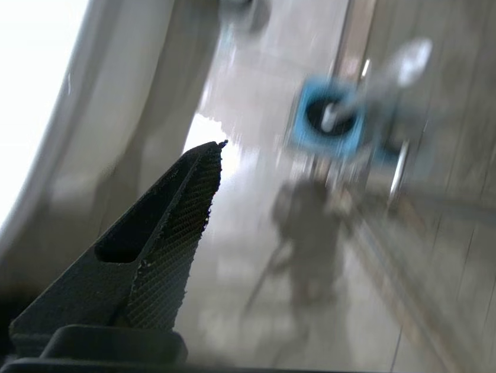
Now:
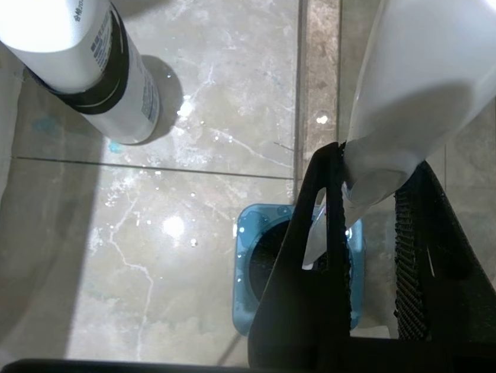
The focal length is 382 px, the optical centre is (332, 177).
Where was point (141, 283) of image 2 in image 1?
[229, 122]
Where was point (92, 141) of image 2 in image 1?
[213, 31]
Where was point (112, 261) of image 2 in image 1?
[215, 105]
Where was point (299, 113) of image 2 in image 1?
[343, 35]
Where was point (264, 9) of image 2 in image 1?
out of view
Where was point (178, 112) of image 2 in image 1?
[267, 21]
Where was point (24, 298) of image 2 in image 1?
[165, 115]
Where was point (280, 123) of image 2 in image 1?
[330, 41]
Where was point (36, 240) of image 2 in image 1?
[175, 82]
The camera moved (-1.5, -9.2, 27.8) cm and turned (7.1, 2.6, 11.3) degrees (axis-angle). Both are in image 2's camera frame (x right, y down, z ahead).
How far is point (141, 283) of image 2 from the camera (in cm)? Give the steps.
In image 1: (229, 122)
Lens distortion: small
With the camera's turn undone = (229, 122) rotated by (-7.1, -2.6, -11.3) degrees = (207, 192)
Parallax in y = 192 − 283 = -91 px
Pixels from centre = 192 − 177 = 15 px
Depth = (focal length × move down − pixels from centre × move ahead) / parallax = (382 × (-9.2) − 15 × 27.8) / (-91) = (-3514.4 − 417) / (-91) = -3931.4 / (-91) = 43.2 cm
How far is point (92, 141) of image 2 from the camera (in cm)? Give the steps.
In image 1: (213, 31)
Lens distortion: small
With the camera's turn undone = (213, 31) rotated by (-7.1, -2.6, -11.3) degrees = (177, 108)
Parallax in x = 177 − 92 = 85 px
Pixels from centre = 177 − 332 = -155 px
Depth = (focal length × move right − pixels from centre × move ahead) / parallax = (382 × (-1.5) − (-155) × 27.8) / 85 = (-573 − (-4309)) / 85 = 3736 / 85 = 44.0 cm
